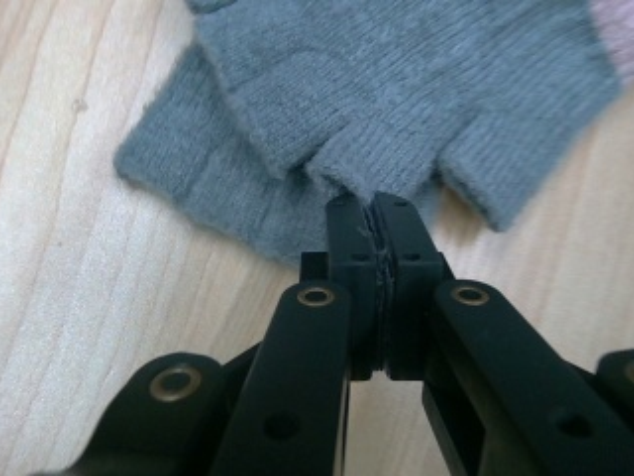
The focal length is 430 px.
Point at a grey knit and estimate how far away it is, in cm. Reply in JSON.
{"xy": [387, 94], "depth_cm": 11.7}
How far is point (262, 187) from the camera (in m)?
0.12
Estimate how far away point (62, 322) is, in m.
0.12
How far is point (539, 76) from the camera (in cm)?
13.6
